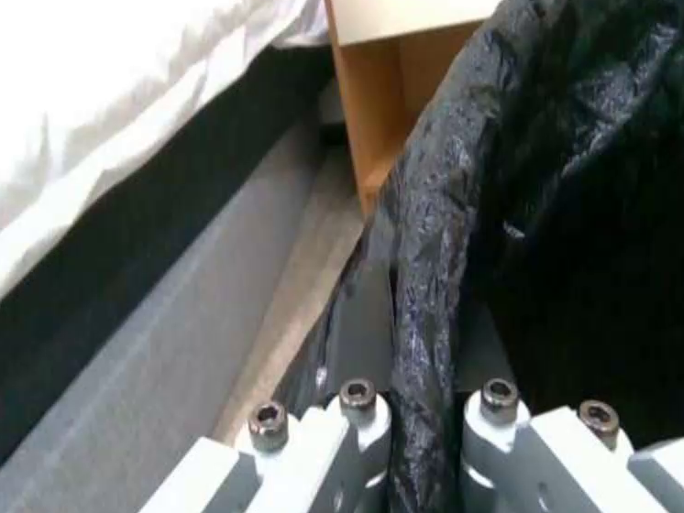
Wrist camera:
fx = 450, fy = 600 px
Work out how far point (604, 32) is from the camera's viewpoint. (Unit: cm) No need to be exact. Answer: 14 cm
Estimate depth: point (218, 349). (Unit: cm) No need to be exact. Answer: 68 cm
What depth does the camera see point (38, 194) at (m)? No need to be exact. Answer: 0.41 m
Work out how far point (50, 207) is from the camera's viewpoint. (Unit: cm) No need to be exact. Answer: 42 cm
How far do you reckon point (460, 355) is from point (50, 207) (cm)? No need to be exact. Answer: 43 cm
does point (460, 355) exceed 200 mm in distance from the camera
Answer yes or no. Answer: no
